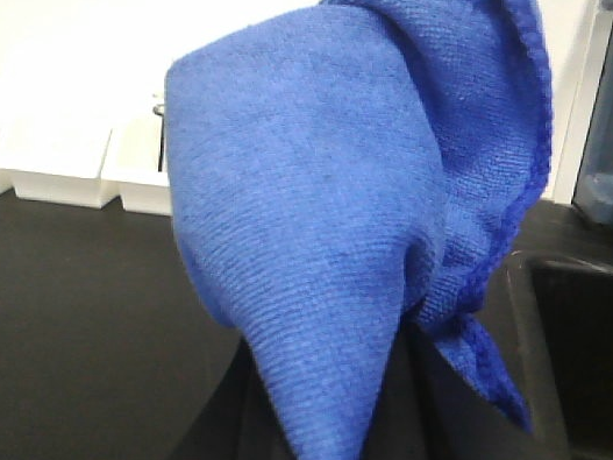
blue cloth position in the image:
x=343, y=219
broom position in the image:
no broom in this image
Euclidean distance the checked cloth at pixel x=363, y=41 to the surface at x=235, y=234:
checked cloth not found
